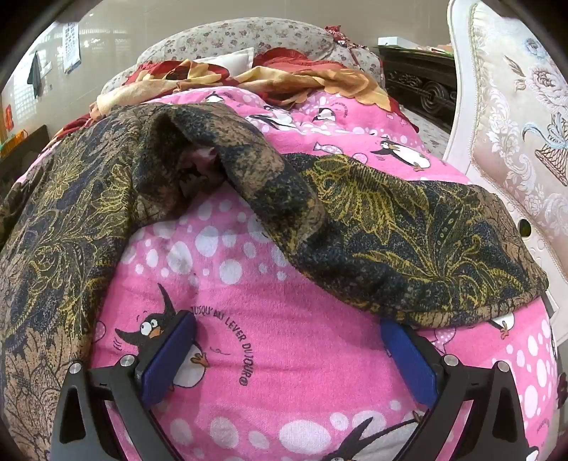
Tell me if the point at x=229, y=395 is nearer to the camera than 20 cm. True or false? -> true
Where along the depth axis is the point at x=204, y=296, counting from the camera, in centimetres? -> 10.5
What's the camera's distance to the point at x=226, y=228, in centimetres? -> 12.3
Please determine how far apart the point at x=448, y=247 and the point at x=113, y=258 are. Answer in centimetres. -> 20.2
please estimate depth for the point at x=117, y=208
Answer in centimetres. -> 11.6
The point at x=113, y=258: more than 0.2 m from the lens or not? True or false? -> false
